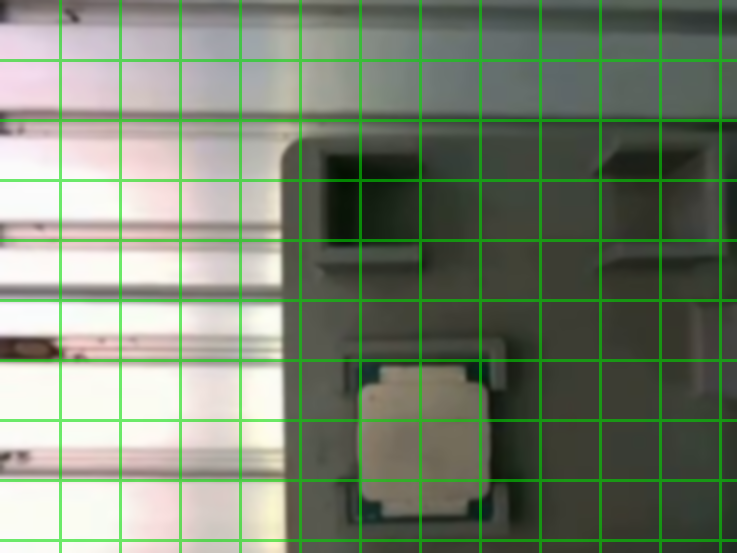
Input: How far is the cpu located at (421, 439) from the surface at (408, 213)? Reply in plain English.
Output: From the cpu located at (421, 439) to the surface at (408, 213) it is 7.7cm.
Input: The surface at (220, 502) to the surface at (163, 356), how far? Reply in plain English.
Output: The Euclidean distance from the surface at (220, 502) to the surface at (163, 356) measures 5.4cm.
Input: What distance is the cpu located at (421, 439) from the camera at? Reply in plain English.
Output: The camera is separated from the cpu located at (421, 439) by 27.7cm.
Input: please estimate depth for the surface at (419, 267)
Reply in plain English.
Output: The surface at (419, 267) has a depth from the camera of 29.4cm.
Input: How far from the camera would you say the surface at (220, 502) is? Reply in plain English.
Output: The surface at (220, 502) sits 30.0cm from the camera.
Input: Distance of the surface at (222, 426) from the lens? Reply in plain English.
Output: From where the picture was taken, the surface at (222, 426) is about 30.1cm away.
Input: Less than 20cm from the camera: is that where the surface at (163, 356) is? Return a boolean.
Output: false
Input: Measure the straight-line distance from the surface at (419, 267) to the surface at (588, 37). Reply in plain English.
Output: Measured in 3D, the distance from the surface at (419, 267) to the surface at (588, 37) is 10.3cm.
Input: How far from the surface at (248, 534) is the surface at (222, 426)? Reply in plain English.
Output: The distance of the surface at (222, 426) from the surface at (248, 534) is about 3.9cm.
